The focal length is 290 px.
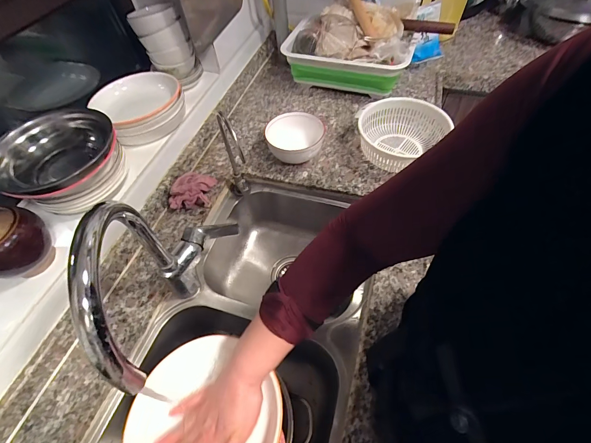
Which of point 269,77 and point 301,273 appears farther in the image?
point 269,77

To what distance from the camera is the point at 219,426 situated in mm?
351

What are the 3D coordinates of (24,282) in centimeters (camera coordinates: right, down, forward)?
(-45.2, 10.1, 49.1)

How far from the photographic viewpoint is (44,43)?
102.2 centimetres

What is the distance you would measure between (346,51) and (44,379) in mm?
980

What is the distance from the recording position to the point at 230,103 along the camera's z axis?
86.6 cm

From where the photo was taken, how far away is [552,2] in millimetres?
1019

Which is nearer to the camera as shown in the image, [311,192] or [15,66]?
[311,192]

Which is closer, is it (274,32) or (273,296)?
(273,296)

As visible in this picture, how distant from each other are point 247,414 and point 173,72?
29.93 inches

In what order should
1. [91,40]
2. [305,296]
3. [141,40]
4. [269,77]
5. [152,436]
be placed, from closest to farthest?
[305,296] < [152,436] < [141,40] < [91,40] < [269,77]

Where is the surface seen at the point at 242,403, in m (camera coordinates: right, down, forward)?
(-0.062, 0.213, 0.345)

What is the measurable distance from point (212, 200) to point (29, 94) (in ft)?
1.878

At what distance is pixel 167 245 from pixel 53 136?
0.916ft

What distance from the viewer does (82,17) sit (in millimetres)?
715

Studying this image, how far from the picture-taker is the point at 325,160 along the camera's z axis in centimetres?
74.9

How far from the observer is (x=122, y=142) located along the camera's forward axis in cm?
63.2

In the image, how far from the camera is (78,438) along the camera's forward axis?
446 millimetres

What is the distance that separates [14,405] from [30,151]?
1.334 ft

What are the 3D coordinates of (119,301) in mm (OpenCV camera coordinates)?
(-337, 153, 562)

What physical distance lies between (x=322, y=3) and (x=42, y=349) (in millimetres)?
1184

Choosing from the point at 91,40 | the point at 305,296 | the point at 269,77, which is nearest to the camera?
the point at 305,296

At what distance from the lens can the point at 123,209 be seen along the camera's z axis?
37.1 centimetres
